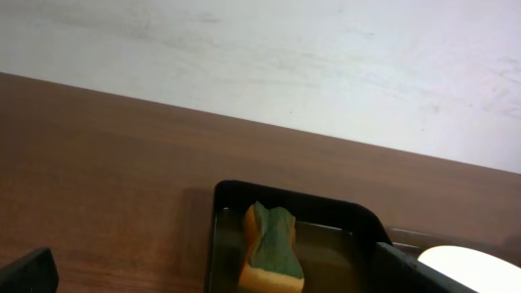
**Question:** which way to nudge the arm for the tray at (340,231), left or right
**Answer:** Right!

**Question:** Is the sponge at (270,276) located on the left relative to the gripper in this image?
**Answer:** No

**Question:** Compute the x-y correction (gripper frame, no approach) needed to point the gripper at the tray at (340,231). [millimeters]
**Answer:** Aligning the claw with the tray at (340,231) in the end effector's frame takes 152 millimeters to the right and 183 millimeters down.

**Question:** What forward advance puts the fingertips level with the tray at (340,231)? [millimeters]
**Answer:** Approx. 229 millimeters.

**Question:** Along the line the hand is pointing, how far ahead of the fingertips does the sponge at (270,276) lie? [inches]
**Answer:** It's 5.1 inches.

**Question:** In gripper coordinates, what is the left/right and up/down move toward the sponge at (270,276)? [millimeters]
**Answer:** Move 50 millimeters to the right and 150 millimeters down.

